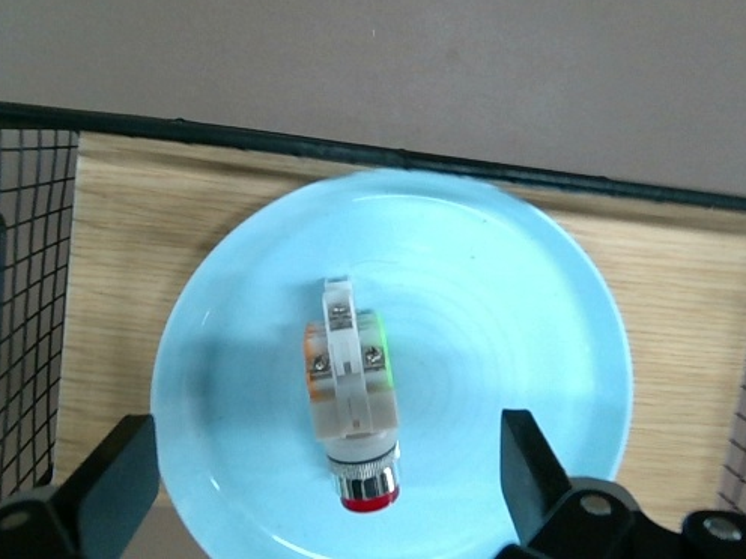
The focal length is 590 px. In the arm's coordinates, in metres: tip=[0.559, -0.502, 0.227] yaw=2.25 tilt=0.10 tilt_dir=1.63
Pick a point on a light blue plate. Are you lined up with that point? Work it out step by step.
Light blue plate: pixel (515, 334)
Where the gripper would land: (330, 372)
Gap right in the image ≈ 0.076 m
Gap up in the image ≈ -0.002 m
Image right, in the arm's axes = (cos(yaw), sin(yaw)) = (cos(2.25), sin(2.25)) = (-0.628, 0.778)
Image up, in the arm's axes = (-sin(yaw), cos(yaw)) = (-0.778, -0.628)
Move = gap right · image right + gap up · image up = 0.076 · (-0.628, 0.778) + (-0.002) · (-0.778, -0.628) = (-0.046, 0.060) m
Target = tip + move = (0.559, -0.502) + (-0.046, 0.060) = (0.513, -0.442) m
Distance to move = √((-0.046)² + 0.060²) = 0.076 m
Lined up (within 0.02 m)? 0.076 ≥ 0.02, so no
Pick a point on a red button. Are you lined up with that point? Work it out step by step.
Red button: pixel (352, 394)
Where the gripper would land: (330, 372)
Gap right in the image ≈ 0.008 m
Gap up in the image ≈ -0.008 m
Image right, in the arm's axes = (cos(yaw), sin(yaw)) = (cos(2.25), sin(2.25)) = (-0.628, 0.778)
Image up, in the arm's axes = (-sin(yaw), cos(yaw)) = (-0.778, -0.628)
Move = gap right · image right + gap up · image up = 0.008 · (-0.628, 0.778) + (-0.008) · (-0.778, -0.628) = (0.001, 0.011) m
Target = tip + move = (0.559, -0.502) + (0.001, 0.011) = (0.560, -0.491) m
Distance to move = √(0.001² + 0.011²) = 0.011 m
Lined up (within 0.02 m)? 0.011 < 0.02, so yes
